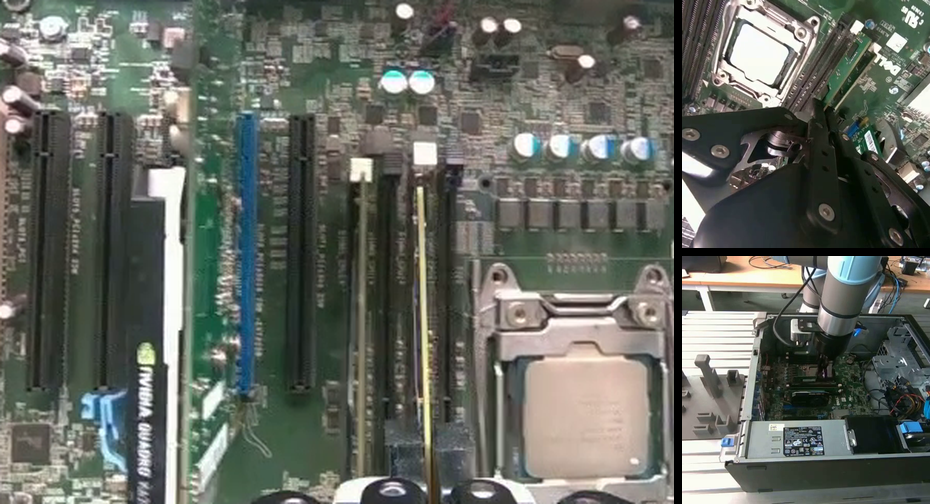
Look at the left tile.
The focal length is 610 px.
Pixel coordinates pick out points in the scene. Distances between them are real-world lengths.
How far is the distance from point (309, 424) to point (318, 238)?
62 millimetres

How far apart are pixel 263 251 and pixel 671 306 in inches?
5.62

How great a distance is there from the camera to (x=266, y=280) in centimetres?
20.8

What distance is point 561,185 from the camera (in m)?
0.207

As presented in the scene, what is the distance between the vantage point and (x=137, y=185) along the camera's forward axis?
0.463ft

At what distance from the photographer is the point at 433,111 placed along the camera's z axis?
20.6 cm

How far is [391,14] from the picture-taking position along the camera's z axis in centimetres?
20.7

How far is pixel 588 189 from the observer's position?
207mm

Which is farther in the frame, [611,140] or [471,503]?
[611,140]

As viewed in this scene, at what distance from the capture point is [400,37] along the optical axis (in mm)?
207

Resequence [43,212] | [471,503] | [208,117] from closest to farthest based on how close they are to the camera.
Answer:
1. [471,503]
2. [208,117]
3. [43,212]

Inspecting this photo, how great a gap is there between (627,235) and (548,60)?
6.8cm

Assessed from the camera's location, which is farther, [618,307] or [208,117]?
[618,307]

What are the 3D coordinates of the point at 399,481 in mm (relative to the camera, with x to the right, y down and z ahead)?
(12, 43, 116)

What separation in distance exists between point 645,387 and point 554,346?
3.5 centimetres

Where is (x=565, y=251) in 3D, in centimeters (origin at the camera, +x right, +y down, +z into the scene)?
(8.0, 0.0, 20.8)

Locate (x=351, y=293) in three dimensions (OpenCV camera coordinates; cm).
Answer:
(0.5, 1.4, 20.5)

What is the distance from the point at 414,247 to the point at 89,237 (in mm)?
107

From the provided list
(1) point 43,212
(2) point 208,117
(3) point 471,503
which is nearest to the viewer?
(3) point 471,503

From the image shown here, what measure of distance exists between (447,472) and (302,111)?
0.417 ft

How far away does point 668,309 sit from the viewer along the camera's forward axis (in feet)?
0.670

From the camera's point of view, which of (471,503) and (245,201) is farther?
(245,201)

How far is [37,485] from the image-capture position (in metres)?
0.209
